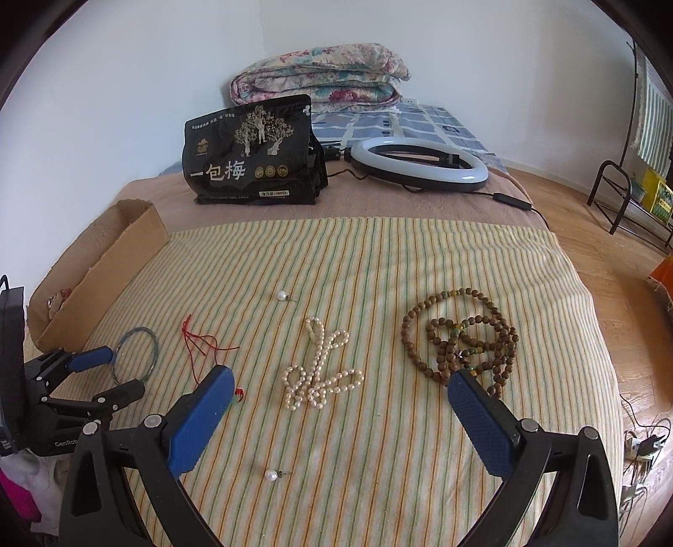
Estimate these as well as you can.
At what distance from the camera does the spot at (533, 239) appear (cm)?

~26.7 cm

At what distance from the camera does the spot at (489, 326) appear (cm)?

~19.3 cm

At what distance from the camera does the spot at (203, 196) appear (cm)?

~37.4 cm

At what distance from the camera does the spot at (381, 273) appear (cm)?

~24.0 cm

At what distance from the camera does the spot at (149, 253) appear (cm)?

~28.7 cm

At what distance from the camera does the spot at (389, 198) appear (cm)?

~34.2 cm

